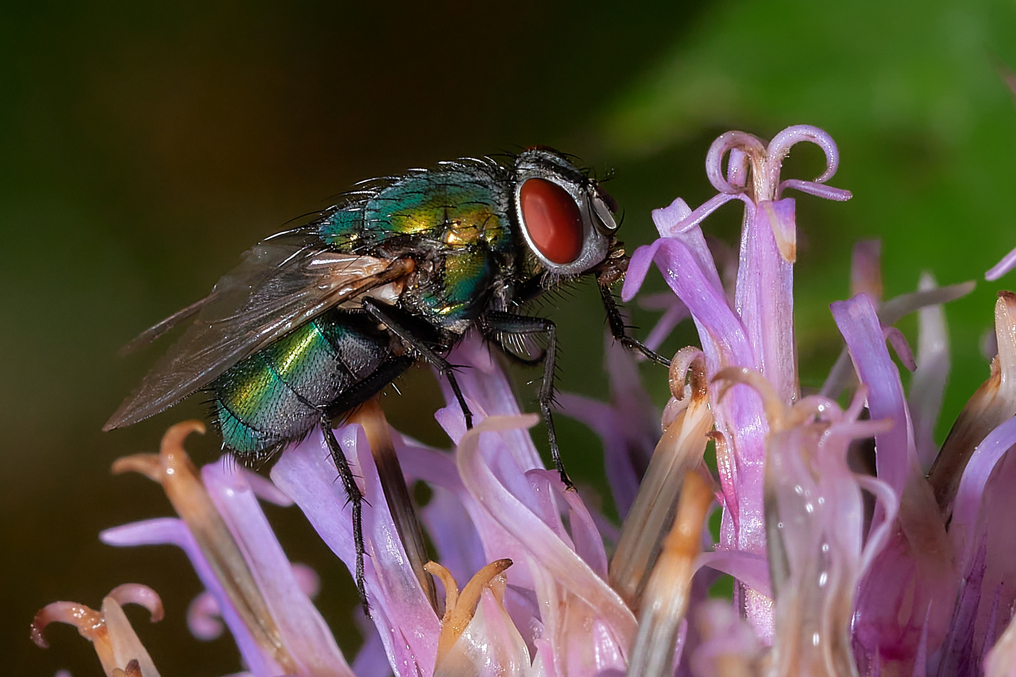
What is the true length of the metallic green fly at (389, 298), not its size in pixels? Lengthwise, the metallic green fly at (389, 298) comes in at around 10 millimetres.
